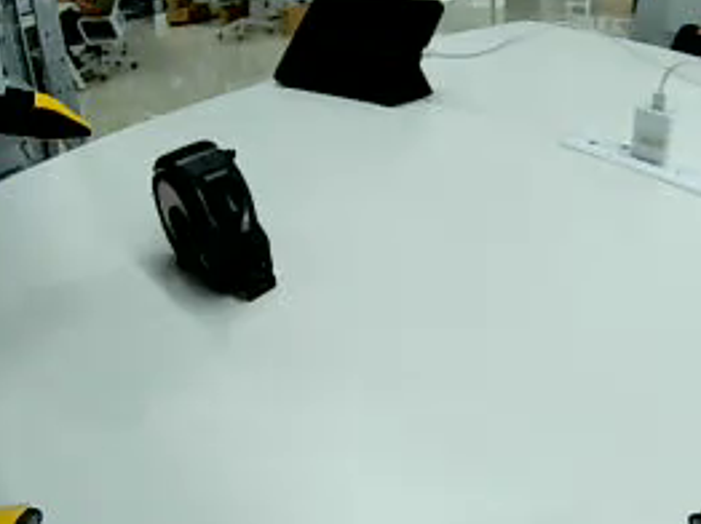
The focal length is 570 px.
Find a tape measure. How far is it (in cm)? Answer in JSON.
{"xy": [218, 220], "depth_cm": 33.7}
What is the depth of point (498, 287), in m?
0.348
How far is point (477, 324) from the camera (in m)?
0.321
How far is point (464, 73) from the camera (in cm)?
77.3
